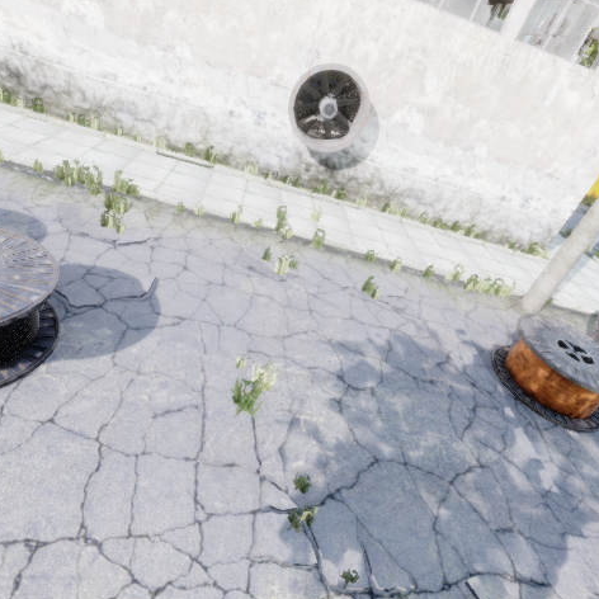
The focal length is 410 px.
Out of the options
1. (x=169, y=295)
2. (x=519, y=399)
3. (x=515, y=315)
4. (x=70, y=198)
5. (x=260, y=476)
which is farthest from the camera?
(x=515, y=315)

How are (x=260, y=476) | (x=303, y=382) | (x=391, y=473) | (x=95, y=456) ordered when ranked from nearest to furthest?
(x=95, y=456)
(x=260, y=476)
(x=391, y=473)
(x=303, y=382)

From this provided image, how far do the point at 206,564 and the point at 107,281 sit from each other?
14.3 feet

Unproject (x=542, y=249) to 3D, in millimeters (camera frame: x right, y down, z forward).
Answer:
(8622, -1784, 14470)

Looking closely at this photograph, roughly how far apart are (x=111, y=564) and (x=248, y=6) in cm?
1180

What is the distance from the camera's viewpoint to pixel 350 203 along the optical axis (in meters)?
12.6

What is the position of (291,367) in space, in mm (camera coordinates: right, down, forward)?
(-123, 999, 5984)

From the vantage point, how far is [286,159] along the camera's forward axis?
40.7ft

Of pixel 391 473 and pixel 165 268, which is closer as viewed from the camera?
pixel 391 473

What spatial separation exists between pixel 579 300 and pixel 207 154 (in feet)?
38.8

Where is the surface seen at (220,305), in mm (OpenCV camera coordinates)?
(-1309, 92, 6683)

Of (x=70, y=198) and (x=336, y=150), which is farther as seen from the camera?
(x=336, y=150)

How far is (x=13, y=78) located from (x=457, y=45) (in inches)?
472

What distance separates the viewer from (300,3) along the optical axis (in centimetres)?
1023

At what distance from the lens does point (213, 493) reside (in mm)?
4124

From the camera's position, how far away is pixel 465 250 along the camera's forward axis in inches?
497

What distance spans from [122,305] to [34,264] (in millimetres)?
1400

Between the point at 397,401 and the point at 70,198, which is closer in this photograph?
the point at 397,401

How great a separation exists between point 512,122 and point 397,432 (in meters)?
10.7

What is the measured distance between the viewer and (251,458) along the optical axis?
4528mm

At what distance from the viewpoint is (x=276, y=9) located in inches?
405

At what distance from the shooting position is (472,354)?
7.79 metres

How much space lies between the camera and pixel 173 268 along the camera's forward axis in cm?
714
